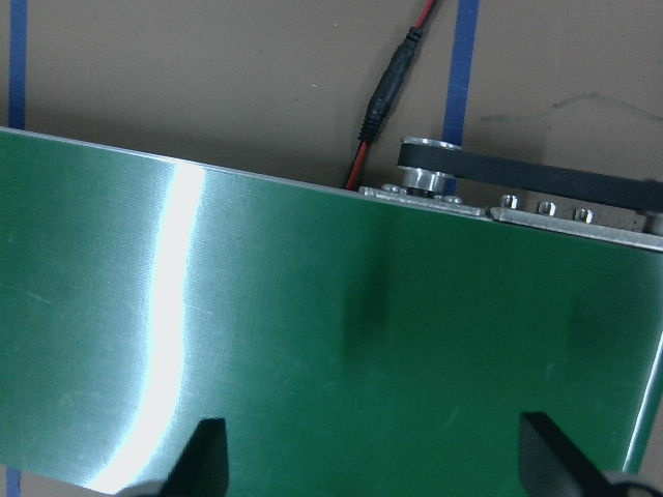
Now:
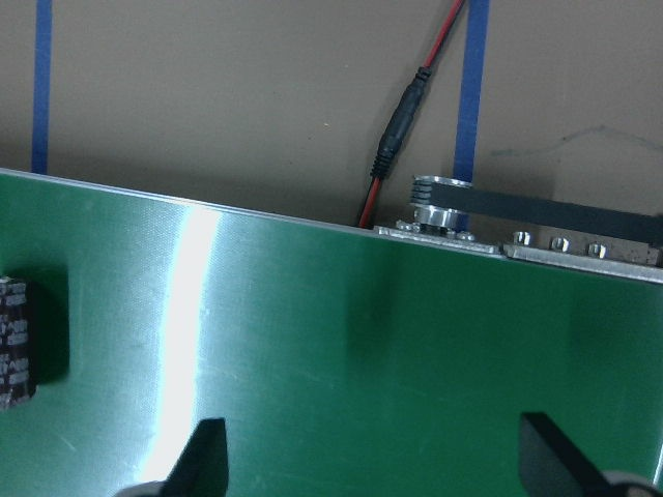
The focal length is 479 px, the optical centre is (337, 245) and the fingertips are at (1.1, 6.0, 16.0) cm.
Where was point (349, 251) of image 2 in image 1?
[338, 214]
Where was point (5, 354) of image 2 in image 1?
out of view
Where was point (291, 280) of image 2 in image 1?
[281, 247]
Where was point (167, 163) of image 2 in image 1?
[151, 122]
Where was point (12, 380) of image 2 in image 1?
out of view
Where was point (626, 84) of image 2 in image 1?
[619, 50]
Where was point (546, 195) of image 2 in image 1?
[535, 161]
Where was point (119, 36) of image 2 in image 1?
out of view
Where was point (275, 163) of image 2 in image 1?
[262, 124]
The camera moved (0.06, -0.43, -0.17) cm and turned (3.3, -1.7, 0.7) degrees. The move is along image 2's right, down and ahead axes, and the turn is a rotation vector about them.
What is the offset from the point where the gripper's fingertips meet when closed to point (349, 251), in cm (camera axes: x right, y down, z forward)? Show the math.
In image 1: (338, 214)
Lens distortion: small, but the point shifts too little to triangulate reliably
Estimated depth ~ 19.1 cm
Right of the camera = (x - centre x) * depth / focal length = (349 - 337) * 19.1 / 479 = 0.5 cm
Down from the camera = (y - centre y) * depth / focal length = (251 - 245) * 19.1 / 479 = 0.2 cm
From the fingertips = (right, down, depth) - fingertips = (0.5, 0.2, 19.1) - (1.1, 6.0, 16.0) = (-0.6, -5.8, 3.1) cm
Between the fingers? no
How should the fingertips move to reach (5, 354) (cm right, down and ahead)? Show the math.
In image 1: out of view, so can't triangulate
Estimated depth ~ 20.1 cm
Right of the camera = (x - centre x) * depth / focal length = (5 - 337) * 20.1 / 479 = -13.9 cm
Down from the camera = (y - centre y) * depth / focal length = (354 - 245) * 20.1 / 479 = 4.6 cm
From the fingertips = (right, down, depth) - fingertips = (-13.9, 4.6, 20.1) - (1.1, 6.0, 16.0) = (-15.0, -1.4, 4.1) cm
Between the fingers? no
